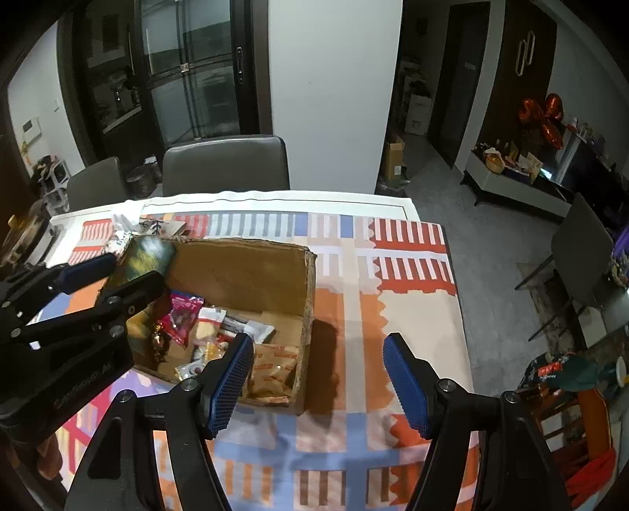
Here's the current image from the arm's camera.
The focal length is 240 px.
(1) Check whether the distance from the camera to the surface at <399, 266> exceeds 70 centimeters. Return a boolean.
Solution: False
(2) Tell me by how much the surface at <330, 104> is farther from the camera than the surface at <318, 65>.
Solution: 16.8 centimeters
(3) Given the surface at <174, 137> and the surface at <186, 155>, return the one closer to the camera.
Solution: The surface at <186, 155>
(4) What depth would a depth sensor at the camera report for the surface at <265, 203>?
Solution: 51.1 centimeters
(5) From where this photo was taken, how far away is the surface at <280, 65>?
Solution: 81.9 centimeters
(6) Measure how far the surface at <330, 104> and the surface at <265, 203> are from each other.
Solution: 84.4 centimeters
